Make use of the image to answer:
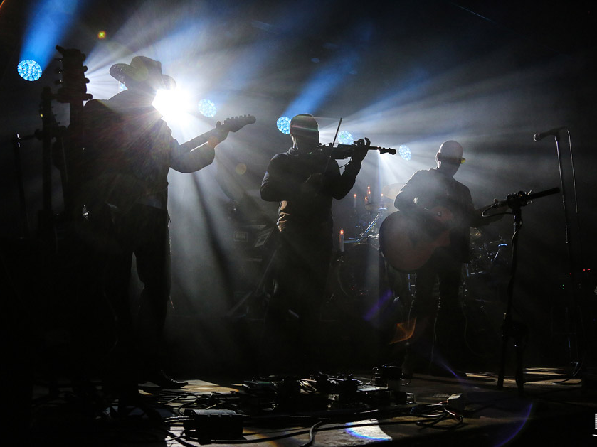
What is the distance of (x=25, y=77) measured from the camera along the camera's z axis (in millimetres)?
6301

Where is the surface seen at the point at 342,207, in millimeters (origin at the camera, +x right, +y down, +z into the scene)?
(893, -317, 10018)

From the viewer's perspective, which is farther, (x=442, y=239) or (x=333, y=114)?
(x=333, y=114)

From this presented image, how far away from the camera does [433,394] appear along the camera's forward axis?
9.76 feet

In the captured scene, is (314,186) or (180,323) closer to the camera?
(314,186)

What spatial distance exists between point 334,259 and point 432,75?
372cm

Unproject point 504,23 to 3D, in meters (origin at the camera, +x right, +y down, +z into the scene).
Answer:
(2.62, -2.55, 6.28)

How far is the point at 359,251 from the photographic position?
6342 millimetres

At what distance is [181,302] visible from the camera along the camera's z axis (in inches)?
223

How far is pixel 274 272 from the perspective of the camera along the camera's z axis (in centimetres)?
349

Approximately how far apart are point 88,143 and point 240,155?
733cm

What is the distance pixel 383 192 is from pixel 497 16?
2.64 m

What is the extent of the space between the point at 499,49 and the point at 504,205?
488 centimetres

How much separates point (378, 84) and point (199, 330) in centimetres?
581

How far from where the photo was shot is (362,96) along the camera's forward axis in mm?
8964

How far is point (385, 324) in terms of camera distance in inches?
205

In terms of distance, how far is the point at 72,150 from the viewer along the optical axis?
2.37m

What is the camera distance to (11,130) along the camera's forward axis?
20.0ft

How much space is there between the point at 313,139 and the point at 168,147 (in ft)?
4.50

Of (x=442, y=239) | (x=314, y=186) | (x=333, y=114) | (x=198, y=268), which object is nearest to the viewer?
(x=314, y=186)

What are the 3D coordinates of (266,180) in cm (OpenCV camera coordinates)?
(-23, -31, 352)

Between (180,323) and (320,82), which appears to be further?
(320,82)

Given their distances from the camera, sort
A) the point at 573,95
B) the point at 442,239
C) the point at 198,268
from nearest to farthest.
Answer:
the point at 442,239
the point at 198,268
the point at 573,95
